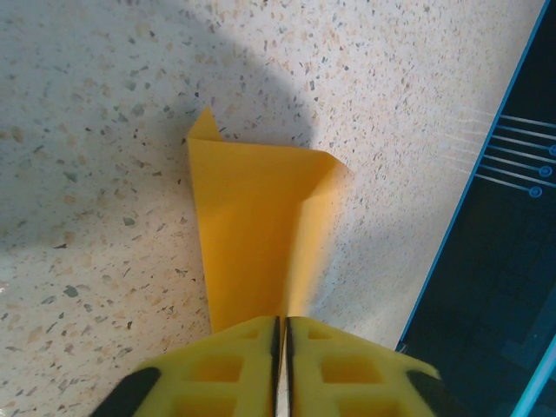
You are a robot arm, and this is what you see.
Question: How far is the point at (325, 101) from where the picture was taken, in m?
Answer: 0.166 metres.

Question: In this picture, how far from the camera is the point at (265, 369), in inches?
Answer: 2.5 inches.

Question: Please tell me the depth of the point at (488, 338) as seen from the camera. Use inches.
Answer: 23.9 inches.

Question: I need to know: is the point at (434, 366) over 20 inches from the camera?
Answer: Yep.

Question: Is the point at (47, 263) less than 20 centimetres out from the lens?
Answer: Yep.

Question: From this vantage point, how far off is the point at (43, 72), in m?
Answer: 0.077 metres.

